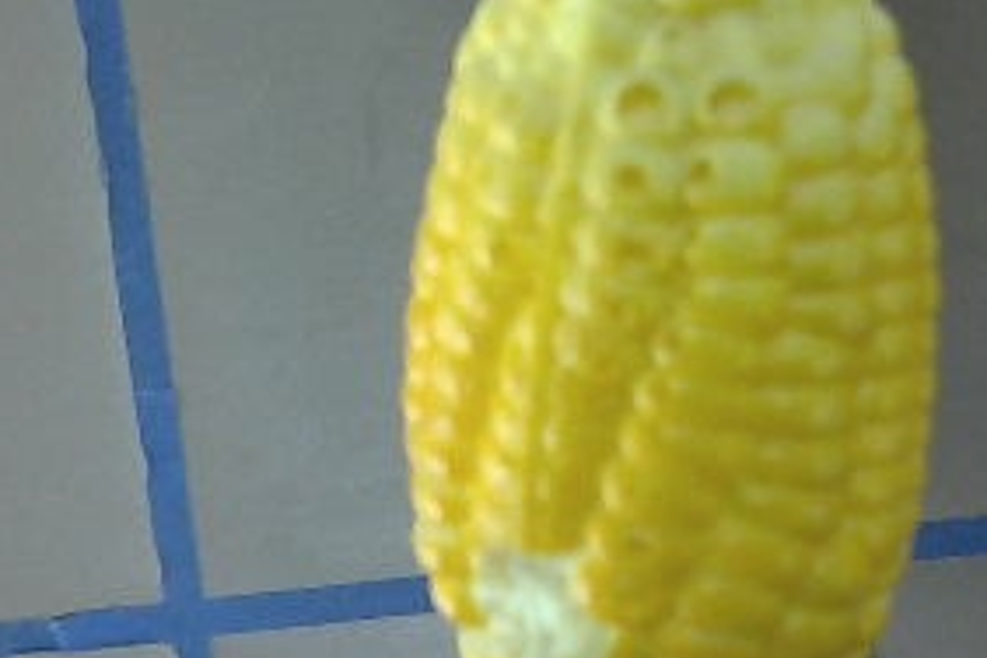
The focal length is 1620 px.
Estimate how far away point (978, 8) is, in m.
0.37
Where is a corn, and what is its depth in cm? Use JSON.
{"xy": [673, 257], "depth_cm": 11.6}
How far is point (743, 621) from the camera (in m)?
0.12
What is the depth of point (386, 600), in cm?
39.9
